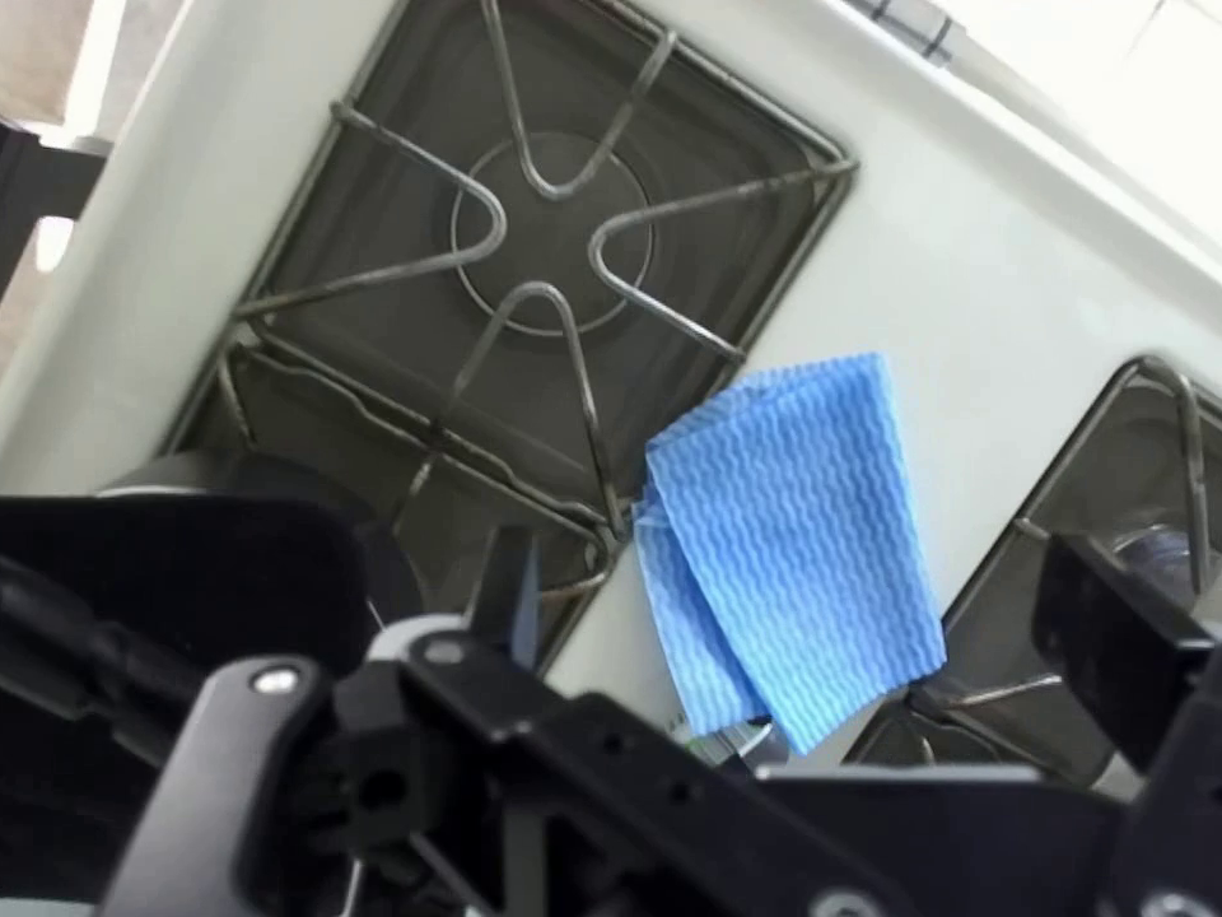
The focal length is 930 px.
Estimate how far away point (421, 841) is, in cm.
11.2
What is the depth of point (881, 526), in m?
0.472
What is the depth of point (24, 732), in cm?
32.2
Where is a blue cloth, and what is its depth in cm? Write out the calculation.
Position in the image: (792, 603)
Endpoints: (744, 378), (821, 738)
Size in pixels = sqrt((821 - 744)**2 + (738 - 378)**2) = 368 px
Physical size ~ 18.0 cm
Depth = focal length * physical size / size in pixels = 930 * 18.0 / 368 = 45.5 cm
